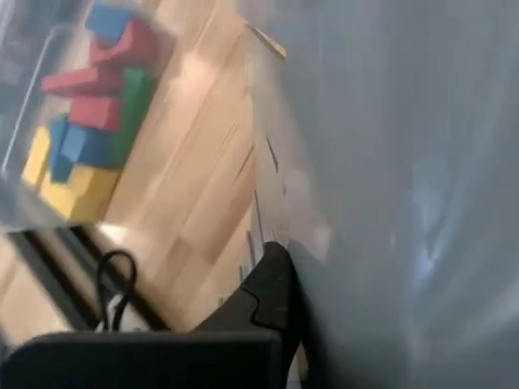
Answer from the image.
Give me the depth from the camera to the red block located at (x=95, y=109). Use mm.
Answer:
310 mm
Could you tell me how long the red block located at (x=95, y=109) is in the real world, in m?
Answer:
0.045 m
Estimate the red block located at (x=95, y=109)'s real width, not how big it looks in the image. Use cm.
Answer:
2.8 cm
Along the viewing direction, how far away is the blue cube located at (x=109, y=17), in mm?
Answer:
279 mm
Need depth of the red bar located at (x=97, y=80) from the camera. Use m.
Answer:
0.299 m
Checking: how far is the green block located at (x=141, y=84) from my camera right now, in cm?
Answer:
33.4 cm
